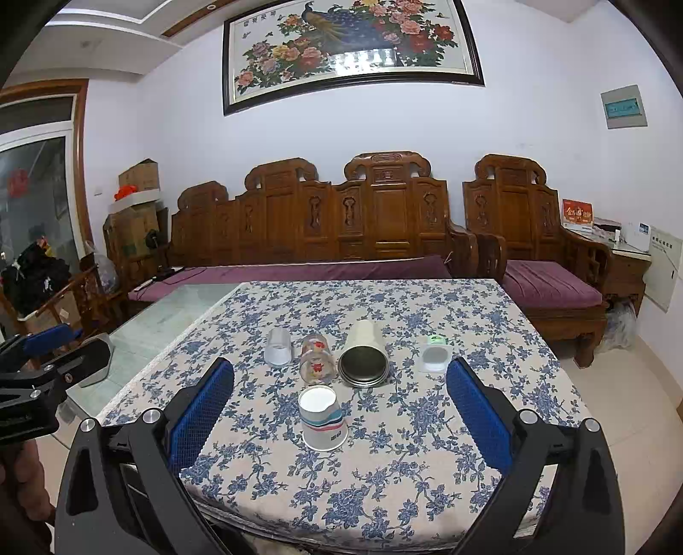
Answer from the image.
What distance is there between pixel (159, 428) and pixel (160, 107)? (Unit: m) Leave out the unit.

2.79

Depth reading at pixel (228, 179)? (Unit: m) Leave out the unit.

1.71

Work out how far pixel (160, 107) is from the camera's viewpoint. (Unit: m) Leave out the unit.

1.56

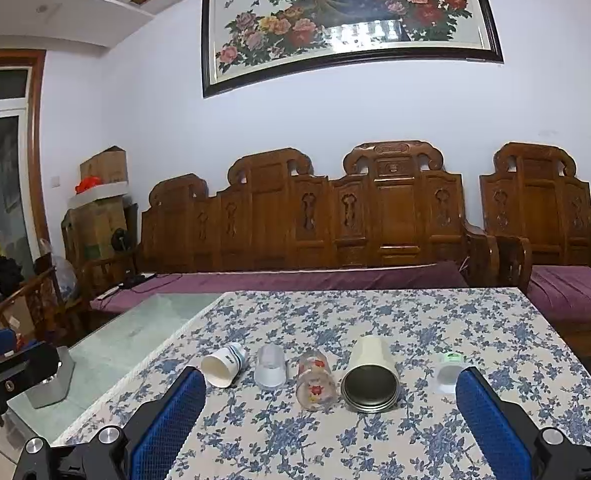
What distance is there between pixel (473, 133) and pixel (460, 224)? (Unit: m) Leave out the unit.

0.51

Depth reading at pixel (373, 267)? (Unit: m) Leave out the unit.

1.54

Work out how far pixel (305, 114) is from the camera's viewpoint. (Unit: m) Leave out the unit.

1.67

